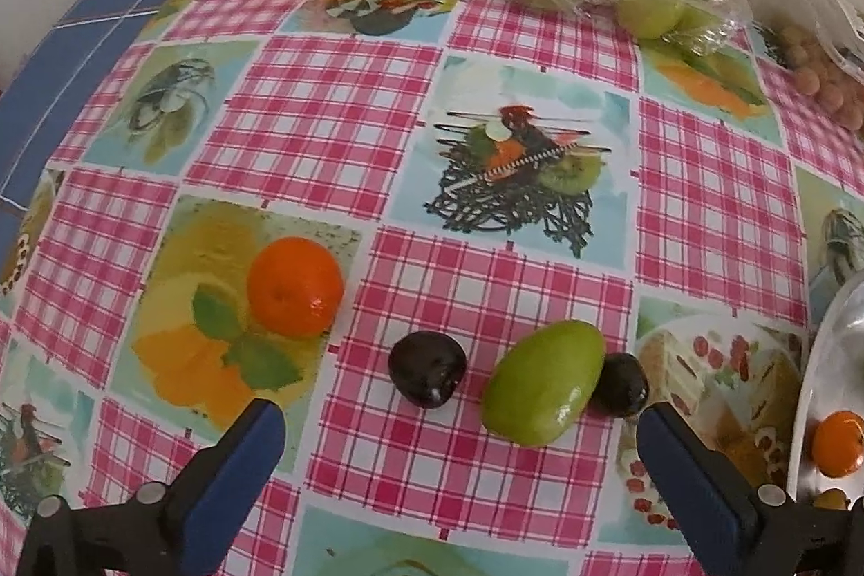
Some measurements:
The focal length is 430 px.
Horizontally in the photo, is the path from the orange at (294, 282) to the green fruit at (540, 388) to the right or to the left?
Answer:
Right
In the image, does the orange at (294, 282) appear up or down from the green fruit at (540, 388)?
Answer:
Up
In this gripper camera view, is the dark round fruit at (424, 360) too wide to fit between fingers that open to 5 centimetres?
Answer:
No
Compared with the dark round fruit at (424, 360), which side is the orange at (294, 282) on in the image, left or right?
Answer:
Left
